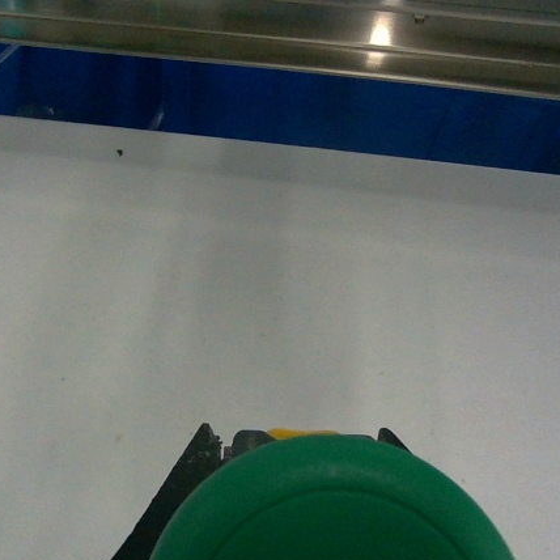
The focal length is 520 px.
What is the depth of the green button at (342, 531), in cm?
6.5
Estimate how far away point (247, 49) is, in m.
0.276
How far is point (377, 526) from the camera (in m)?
0.062
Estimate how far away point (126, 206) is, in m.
0.329
